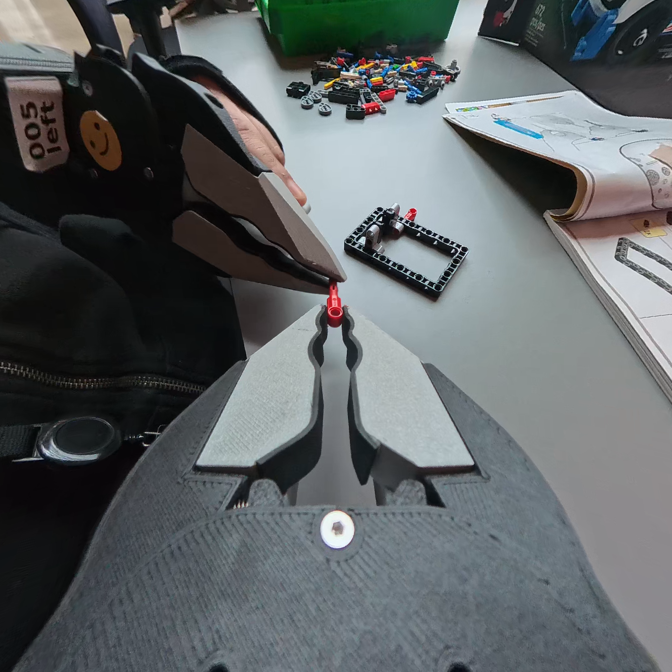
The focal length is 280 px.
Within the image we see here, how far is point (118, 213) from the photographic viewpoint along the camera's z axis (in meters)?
0.167

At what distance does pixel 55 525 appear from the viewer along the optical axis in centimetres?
13.3

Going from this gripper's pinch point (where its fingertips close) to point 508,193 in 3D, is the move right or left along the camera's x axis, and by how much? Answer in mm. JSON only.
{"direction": "right", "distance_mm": 168}

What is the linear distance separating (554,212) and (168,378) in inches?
13.25

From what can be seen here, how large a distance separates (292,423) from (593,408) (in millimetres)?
199

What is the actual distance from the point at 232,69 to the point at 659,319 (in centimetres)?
56.3

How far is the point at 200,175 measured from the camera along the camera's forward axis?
0.461ft

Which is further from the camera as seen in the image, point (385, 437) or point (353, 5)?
point (353, 5)

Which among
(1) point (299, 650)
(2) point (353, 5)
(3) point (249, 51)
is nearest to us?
(1) point (299, 650)

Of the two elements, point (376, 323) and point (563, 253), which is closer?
point (376, 323)

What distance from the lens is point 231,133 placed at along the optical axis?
127mm

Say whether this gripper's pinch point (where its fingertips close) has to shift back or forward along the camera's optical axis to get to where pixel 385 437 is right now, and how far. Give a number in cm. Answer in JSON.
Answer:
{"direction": "back", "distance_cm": 8.2}

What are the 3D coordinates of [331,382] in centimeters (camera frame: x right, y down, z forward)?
(-0.3, 3.0, 18.2)

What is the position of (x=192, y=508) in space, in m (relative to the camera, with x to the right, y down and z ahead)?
(-0.029, 0.034, 0.056)

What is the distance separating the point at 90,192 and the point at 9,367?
0.345 feet

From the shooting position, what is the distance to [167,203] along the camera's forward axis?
156 millimetres

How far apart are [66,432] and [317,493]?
4.97 inches

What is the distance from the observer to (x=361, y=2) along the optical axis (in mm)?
388

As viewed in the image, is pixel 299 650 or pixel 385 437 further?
pixel 385 437

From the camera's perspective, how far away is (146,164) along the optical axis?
0.144 m

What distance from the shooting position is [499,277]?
224 millimetres

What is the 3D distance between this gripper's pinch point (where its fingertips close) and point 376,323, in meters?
0.059

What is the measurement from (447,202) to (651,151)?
0.164 meters

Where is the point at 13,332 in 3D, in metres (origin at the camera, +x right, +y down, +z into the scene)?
(-0.170, -0.002, 0.148)

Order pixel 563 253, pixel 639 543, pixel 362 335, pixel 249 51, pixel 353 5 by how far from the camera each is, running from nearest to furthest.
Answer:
pixel 362 335
pixel 639 543
pixel 563 253
pixel 353 5
pixel 249 51

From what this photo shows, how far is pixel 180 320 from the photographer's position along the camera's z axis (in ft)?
0.701

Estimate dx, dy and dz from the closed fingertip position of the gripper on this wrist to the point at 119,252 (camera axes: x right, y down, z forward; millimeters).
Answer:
(-163, -48, 59)
